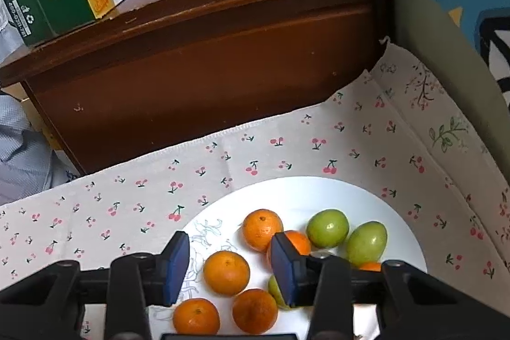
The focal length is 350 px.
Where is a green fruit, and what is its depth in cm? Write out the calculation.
Pixel: (326, 231)
Endpoints: (310, 240), (346, 218)
Apparent size = sqrt((346 - 310)^2 + (240 - 218)^2) = 42 px
Actual size ≈ 3.1 cm
Depth = focal length * actual size / apparent size = 350 * 3.1 / 42 = 25.8 cm
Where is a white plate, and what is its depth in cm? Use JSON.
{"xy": [296, 197], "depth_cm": 29.1}
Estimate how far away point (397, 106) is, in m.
0.29
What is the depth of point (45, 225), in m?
0.36
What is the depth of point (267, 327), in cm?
20.7
